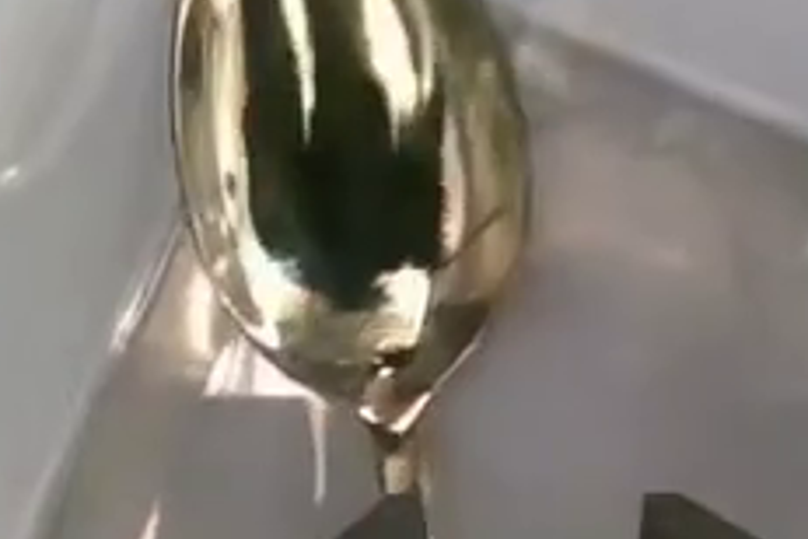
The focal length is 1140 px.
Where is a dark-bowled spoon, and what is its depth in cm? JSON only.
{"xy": [351, 124], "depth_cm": 13.1}
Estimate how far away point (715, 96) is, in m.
0.16
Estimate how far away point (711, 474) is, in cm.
16.1
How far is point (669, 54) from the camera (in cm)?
16.1
